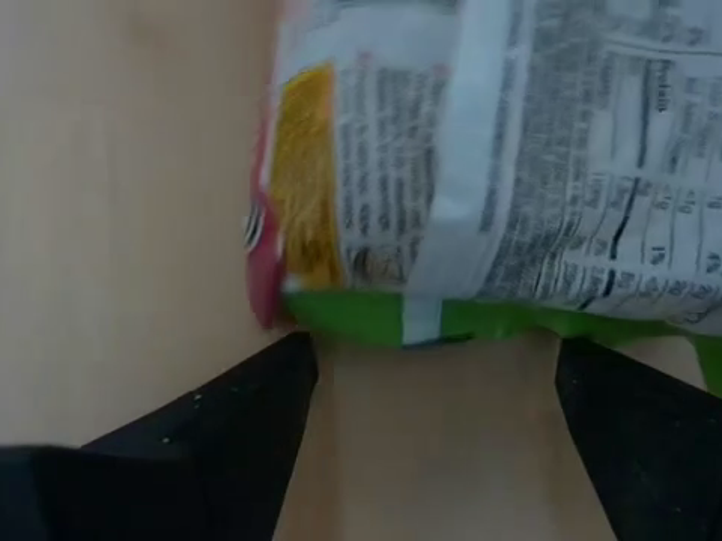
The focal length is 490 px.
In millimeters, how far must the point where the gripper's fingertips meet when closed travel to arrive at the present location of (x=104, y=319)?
76

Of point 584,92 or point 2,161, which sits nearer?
point 584,92

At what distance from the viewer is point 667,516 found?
2.67 inches

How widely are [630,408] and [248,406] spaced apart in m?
0.060

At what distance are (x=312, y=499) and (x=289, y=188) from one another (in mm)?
67

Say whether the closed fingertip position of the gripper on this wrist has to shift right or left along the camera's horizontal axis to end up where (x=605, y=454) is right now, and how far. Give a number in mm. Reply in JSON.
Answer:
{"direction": "right", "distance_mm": 25}

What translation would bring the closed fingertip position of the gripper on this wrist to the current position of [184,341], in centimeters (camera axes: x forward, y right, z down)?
(0.3, -5.7, -0.4)

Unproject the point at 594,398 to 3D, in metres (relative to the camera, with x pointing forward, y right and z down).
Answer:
(0.086, 0.043, 0.024)

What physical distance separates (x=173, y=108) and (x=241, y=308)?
5.0 cm

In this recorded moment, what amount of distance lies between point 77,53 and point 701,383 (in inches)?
6.51

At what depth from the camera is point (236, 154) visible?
0.380ft

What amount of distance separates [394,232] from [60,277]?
81mm

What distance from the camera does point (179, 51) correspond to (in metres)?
0.119

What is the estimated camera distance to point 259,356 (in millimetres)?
93

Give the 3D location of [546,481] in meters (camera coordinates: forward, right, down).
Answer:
(0.104, 0.041, 0.047)

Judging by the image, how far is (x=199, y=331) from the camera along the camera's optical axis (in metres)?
0.111

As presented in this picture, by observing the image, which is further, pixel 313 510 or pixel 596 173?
pixel 313 510

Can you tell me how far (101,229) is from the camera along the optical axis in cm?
11.5

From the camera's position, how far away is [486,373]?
107mm

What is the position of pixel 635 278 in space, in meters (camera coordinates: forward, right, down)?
(0.075, 0.044, 0.001)

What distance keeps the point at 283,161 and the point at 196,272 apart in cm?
4.3

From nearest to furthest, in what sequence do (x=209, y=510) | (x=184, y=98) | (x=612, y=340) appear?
(x=209, y=510), (x=612, y=340), (x=184, y=98)

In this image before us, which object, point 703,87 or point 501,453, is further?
point 501,453

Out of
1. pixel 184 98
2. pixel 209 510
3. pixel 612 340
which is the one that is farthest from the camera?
pixel 184 98

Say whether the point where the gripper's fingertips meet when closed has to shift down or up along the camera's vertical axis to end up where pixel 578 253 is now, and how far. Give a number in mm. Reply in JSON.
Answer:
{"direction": "up", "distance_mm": 23}

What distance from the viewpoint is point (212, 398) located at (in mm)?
74

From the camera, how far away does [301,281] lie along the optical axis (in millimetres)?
85
